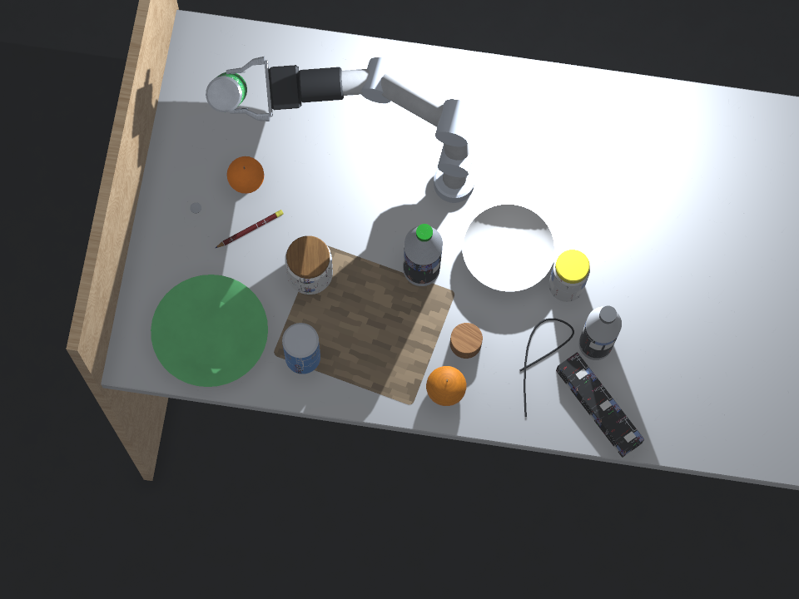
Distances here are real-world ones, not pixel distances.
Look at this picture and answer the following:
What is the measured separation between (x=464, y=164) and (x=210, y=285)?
533 mm

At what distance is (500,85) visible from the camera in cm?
359.9

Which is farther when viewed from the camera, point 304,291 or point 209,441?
point 209,441

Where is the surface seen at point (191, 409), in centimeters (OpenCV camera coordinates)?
(-48.3, 25.7, 426.8)

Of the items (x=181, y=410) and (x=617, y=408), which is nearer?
(x=617, y=408)

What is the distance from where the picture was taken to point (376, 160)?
3.548 meters

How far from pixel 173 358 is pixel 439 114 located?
2.224 feet

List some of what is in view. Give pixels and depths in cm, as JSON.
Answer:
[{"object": "bottle", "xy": [600, 333], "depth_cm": 329.3}, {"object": "jar", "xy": [569, 275], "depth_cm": 335.5}]

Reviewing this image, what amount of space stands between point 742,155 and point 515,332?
1.886ft

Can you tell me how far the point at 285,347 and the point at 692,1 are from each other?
1.796 m

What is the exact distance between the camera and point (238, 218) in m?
3.510

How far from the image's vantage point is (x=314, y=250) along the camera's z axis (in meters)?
3.380

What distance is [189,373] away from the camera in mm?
3405

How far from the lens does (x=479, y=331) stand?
3.411 metres

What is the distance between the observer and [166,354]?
341.4 centimetres

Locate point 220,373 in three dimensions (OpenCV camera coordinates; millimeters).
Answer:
(-331, 138, 3406)

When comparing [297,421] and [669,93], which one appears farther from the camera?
[297,421]

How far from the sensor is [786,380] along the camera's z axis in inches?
135.01
